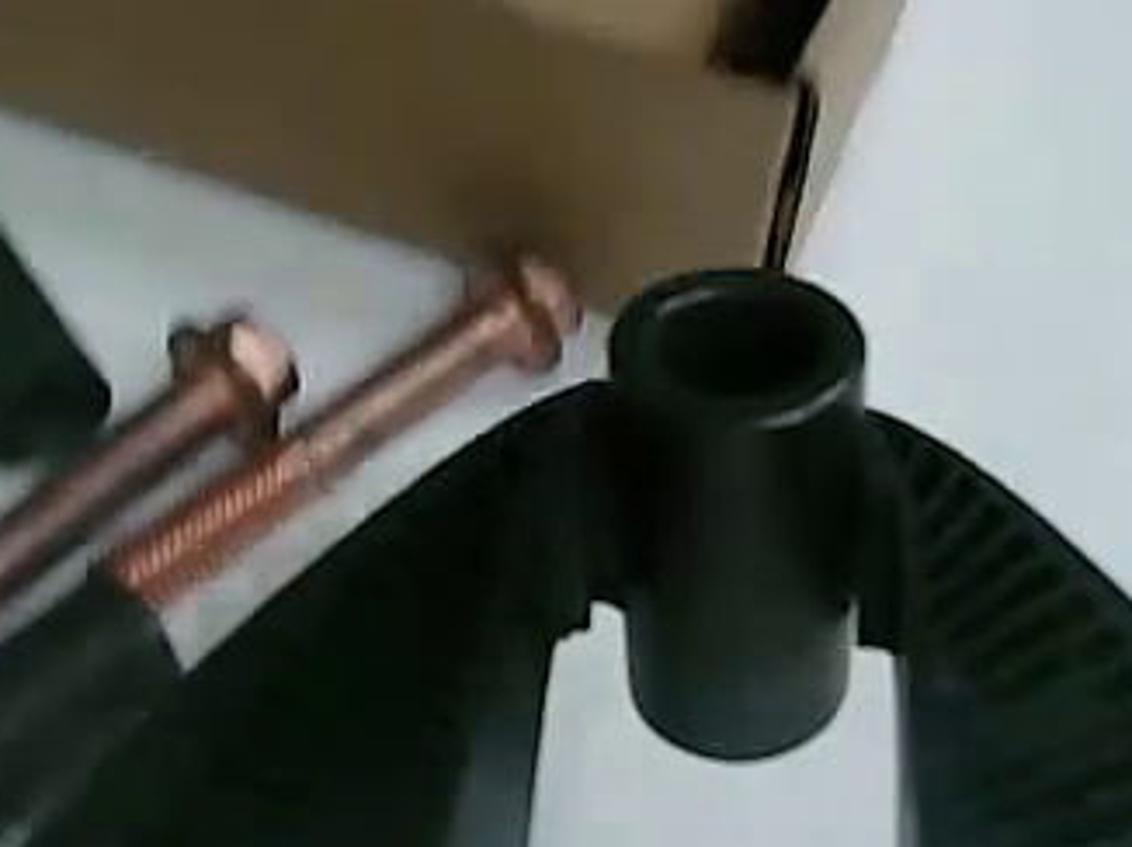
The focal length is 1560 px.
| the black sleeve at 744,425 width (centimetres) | 2 |
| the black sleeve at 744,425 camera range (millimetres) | 113 |
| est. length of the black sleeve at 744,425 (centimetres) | 4 |
